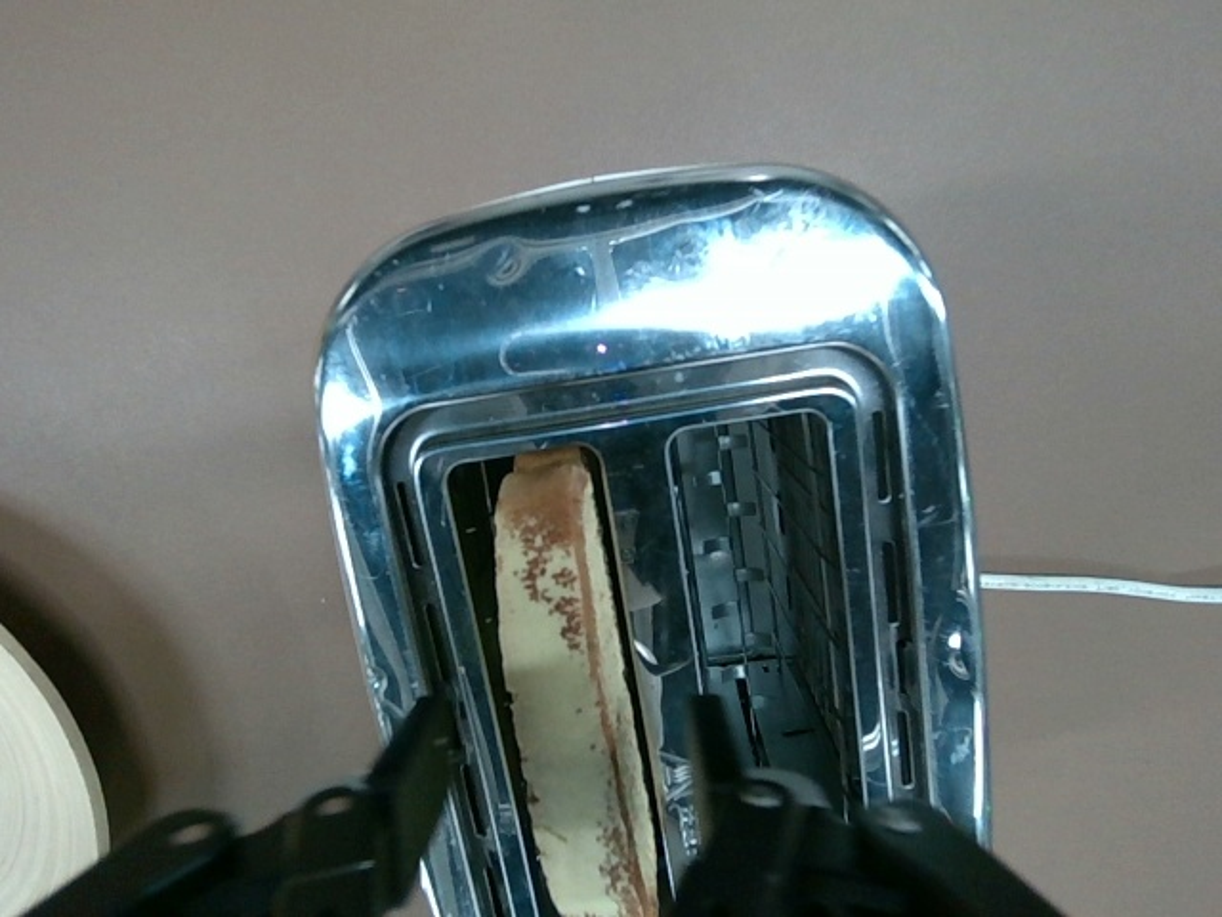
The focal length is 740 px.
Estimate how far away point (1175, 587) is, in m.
0.36
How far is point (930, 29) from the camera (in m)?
0.32
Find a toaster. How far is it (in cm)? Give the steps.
Location: (728, 333)
Opposite edges: (346, 584), (967, 481)
Size in the image = √((967 − 346)² + (584 − 481)²) = 629 px
True size ≈ 15.0 cm
Depth = focal length × true size ÷ size in the image = 740 × 15.0 ÷ 629 = 17.6 cm
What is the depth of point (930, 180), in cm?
32.7
